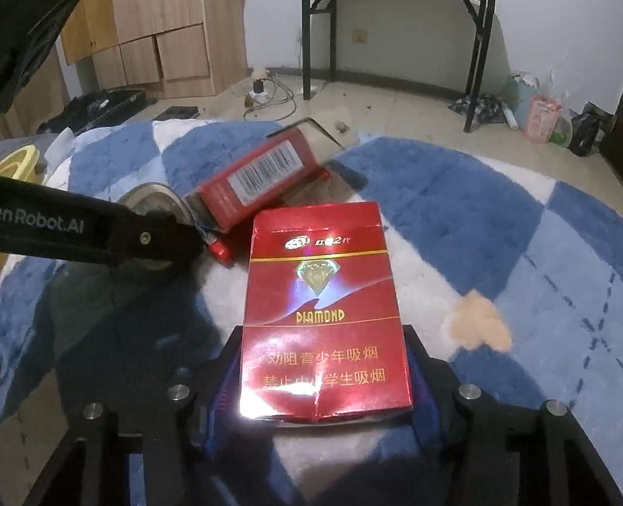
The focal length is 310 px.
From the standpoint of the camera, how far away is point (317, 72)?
169.6 centimetres

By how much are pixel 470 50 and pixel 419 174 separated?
1.732 meters

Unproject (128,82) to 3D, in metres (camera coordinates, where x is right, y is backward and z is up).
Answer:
(-1.327, -1.680, 1.204)

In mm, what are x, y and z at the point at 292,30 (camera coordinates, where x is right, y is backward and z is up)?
(-136, -1583, 1399)

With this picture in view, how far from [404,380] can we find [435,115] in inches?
64.86

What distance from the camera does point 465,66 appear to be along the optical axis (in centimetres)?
136.8

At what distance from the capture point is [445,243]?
16.7 centimetres

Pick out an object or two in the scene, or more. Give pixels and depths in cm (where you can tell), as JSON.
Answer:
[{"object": "red Diamond cigarette pack", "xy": [324, 311], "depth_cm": 10.7}, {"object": "lighter", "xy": [219, 251]}, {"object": "blanket", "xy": [570, 286]}, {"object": "tin", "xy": [153, 206]}, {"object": "large box", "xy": [264, 176], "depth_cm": 14.4}]

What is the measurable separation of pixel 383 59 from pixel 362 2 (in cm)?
38.2

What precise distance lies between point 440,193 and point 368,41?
177.6cm

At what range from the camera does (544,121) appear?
1.205 metres

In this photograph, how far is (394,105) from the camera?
146.6 cm

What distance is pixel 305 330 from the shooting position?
0.104 metres

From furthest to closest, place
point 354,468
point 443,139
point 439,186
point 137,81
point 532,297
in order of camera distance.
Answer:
point 137,81 > point 443,139 > point 439,186 > point 532,297 > point 354,468

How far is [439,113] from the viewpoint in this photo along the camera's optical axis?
4.681 feet

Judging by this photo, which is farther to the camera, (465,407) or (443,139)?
(443,139)

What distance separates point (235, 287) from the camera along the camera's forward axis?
0.148 metres

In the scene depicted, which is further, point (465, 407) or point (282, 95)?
point (282, 95)
